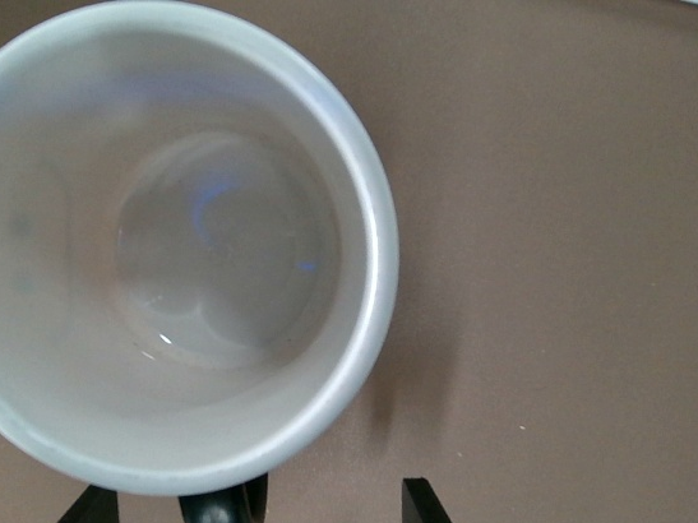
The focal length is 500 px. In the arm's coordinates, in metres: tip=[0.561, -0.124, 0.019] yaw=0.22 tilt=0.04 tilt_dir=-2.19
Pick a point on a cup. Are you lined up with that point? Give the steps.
Cup: pixel (156, 243)
Spot straight below the gripper: (266, 454)
Gap right in the picture ~ -0.038 m
Gap up in the picture ~ 0.080 m
Picture right, in the arm's axes = (cos(yaw), sin(yaw)) = (cos(0.22), sin(0.22)) = (0.976, 0.218)
Picture up, in the arm's axes = (-sin(yaw), cos(yaw)) = (-0.218, 0.976)
Move = gap right * picture right + gap up * picture up = -0.038 * (0.976, 0.218) + 0.080 * (-0.218, 0.976) = (-0.055, 0.070) m
Target = tip + move = (0.561, -0.124) + (-0.055, 0.070) = (0.506, -0.054) m
Length of the move = sqrt((-0.055)**2 + 0.070**2) = 0.089 m
Lined up (within 0.02 m)? 0.089 >= 0.02, so no
